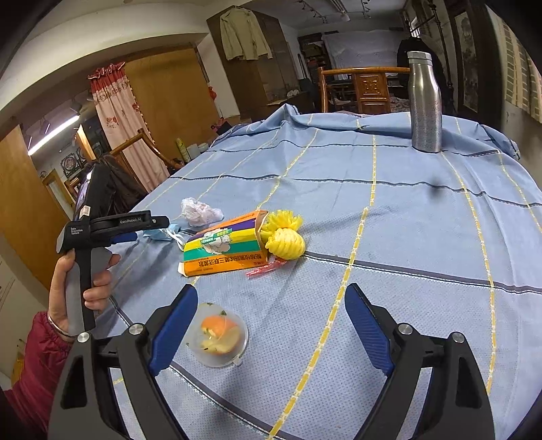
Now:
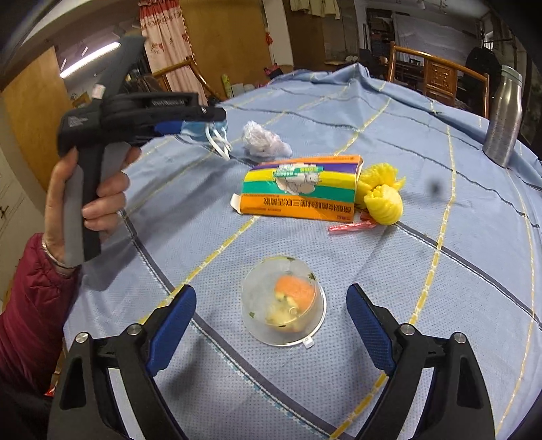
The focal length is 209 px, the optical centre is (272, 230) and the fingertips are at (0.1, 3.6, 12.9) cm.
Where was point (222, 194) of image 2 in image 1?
[172, 263]
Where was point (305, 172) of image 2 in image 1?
[220, 235]
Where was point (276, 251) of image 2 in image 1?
[212, 300]
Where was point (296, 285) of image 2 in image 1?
[213, 320]
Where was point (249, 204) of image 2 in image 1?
[190, 268]
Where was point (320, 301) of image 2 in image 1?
[242, 330]
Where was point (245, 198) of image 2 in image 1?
[186, 265]
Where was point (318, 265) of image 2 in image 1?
[242, 304]
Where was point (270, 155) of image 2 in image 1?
[205, 224]
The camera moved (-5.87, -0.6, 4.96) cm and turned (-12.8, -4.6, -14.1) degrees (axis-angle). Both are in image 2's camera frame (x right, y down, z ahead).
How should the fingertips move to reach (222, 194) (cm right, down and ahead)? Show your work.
In image 1: (172, 263)
Lens distortion: too large to triangulate
Depth by eye ≈ 22.0 cm
Right of the camera ≈ -5.5 cm
Down from the camera ≈ -3.9 cm
From the fingertips = (right, down, depth) - fingertips = (-5.5, -3.9, 22.0) - (0.1, 3.6, 12.9) = (-5.6, -7.5, 9.1) cm
Between the fingers? no
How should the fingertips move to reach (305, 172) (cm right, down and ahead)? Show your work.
In image 1: (220, 235)
Lens distortion: small
With the camera's turn undone = (220, 235) rotated by (12.8, 4.6, 14.1) degrees = (242, 177)
Shift in x = 242 - 305 = -63 px
Pixels from centre = 242 - 272 = -30 px
Depth = (focal length × move right - pixels from centre × move ahead) / shift = (209 × (-5.87) - (-30) × 4.96) / (-63) = (-1226.83 - (-148.8)) / (-63) = -1078.03 / (-63) = 17.1 cm
Right of the camera ≈ 2.8 cm
Down from the camera ≈ -5.0 cm
From the fingertips = (right, down, depth) - fingertips = (2.8, -5.0, 17.1) - (0.1, 3.6, 12.9) = (2.7, -8.6, 4.2) cm
Between the fingers? no
